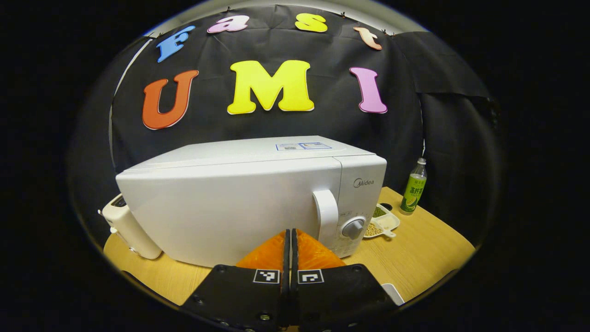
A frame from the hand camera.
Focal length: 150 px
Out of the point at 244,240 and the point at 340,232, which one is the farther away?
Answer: The point at 340,232
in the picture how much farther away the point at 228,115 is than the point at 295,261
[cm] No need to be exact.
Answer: Around 38 centimeters
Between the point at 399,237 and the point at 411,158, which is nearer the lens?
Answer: The point at 399,237
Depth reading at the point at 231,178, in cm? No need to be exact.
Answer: Around 12 centimeters
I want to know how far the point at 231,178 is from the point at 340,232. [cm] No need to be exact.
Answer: Around 16 centimeters
